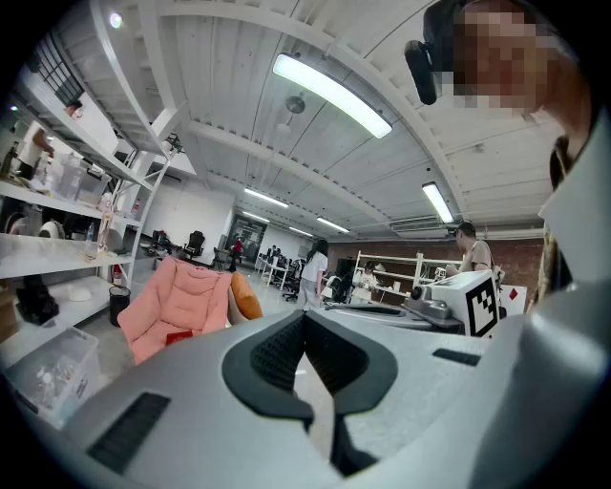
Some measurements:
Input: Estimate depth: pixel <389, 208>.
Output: 3.14m
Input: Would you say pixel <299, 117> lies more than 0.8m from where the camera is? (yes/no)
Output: yes
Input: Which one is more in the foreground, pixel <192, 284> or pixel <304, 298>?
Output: pixel <192, 284>
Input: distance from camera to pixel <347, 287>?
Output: 4.41m
